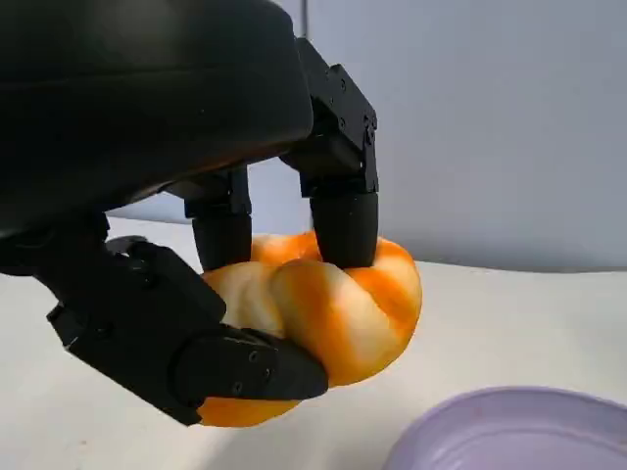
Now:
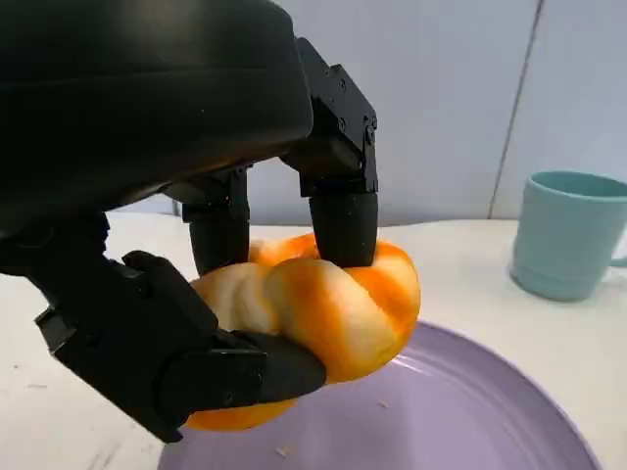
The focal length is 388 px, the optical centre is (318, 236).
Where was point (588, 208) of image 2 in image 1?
out of view
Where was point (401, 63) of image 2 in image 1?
[588, 95]
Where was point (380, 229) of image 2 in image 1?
[540, 280]
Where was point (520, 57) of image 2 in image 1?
out of view
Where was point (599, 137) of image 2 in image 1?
out of view
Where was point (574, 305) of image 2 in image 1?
out of view
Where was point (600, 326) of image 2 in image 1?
out of view
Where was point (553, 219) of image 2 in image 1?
out of view
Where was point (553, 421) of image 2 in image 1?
out of view
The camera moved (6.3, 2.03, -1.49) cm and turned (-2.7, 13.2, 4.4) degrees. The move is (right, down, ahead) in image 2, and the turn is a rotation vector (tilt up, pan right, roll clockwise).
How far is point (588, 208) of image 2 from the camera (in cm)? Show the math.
Match in image 1: out of view, so can't triangulate
Estimated depth: about 28.8 cm
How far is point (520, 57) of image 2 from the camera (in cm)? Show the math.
Match in image 1: out of view, so can't triangulate
Estimated depth: about 39.0 cm
